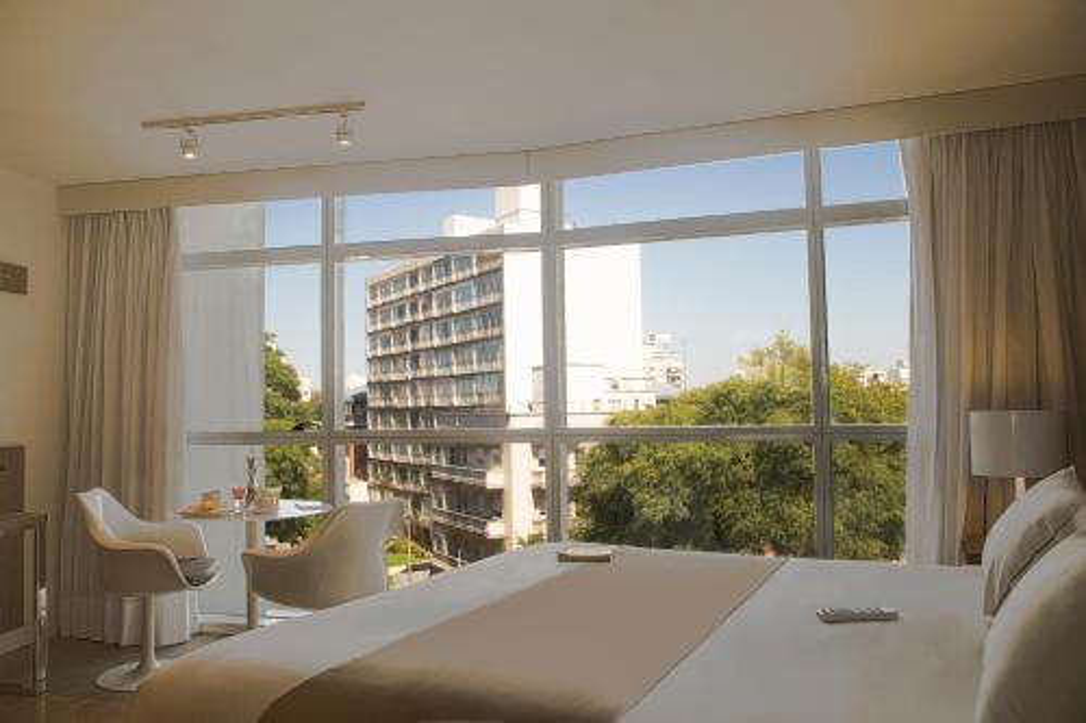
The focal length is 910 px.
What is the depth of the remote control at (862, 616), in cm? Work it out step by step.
Edge pixels: (816, 616), (899, 616)
True size across the view ≈ 21.7 cm
Size in pixels = 899 - 816 = 83 px
Depth = focal length × true size / size in pixels = 910 × 21.7 / 83 = 237.9 cm
